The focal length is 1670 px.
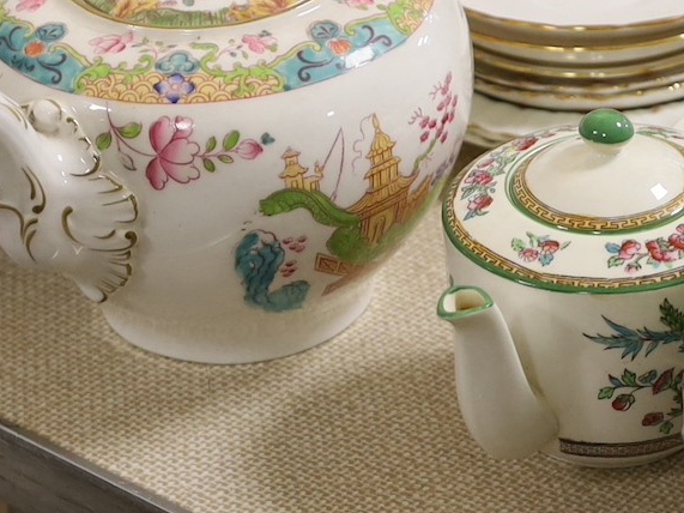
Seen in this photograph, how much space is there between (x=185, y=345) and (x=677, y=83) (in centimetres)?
29

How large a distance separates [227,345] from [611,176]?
0.22 meters

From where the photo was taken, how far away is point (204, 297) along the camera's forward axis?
2.38ft

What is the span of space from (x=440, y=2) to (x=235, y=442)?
21 centimetres

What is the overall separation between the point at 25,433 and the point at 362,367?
16 cm

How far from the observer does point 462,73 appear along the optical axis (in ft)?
2.40

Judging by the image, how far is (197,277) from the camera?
0.71 m

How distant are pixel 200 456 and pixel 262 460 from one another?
28 mm

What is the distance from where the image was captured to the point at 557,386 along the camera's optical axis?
2.15ft

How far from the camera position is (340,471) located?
0.72 meters

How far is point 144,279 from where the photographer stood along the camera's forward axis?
0.72 metres

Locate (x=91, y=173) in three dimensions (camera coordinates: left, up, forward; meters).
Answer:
(0.10, 0.03, 0.67)

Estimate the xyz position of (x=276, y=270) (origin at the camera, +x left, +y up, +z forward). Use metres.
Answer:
(0.03, -0.01, 0.71)

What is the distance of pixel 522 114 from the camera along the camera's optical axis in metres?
0.88

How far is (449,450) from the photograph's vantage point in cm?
73

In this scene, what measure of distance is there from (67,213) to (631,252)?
0.74ft

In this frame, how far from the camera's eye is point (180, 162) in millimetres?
665

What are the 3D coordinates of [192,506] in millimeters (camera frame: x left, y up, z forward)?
(63, -105, 711)
